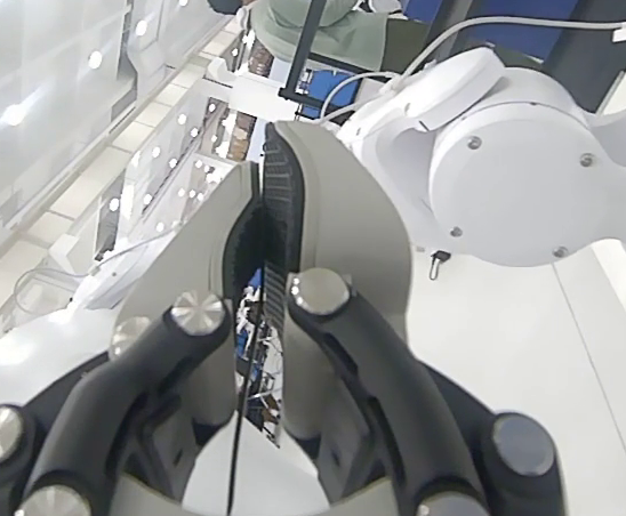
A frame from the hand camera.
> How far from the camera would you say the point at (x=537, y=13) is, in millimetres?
In this image, the depth of the point at (x=537, y=13) is roughly 1607 mm.
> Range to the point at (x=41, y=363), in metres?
The estimated depth of the point at (x=41, y=363) from the camera is 0.458 m.
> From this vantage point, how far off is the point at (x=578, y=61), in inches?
Looking through the camera, the point at (x=578, y=61) is about 58.2 in away.
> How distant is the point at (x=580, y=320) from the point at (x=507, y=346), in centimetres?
Going straight from the point at (x=507, y=346) to the point at (x=580, y=320) covers 43.6 cm.
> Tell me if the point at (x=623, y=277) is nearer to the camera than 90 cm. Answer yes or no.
Yes.
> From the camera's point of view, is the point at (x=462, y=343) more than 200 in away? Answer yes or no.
No.
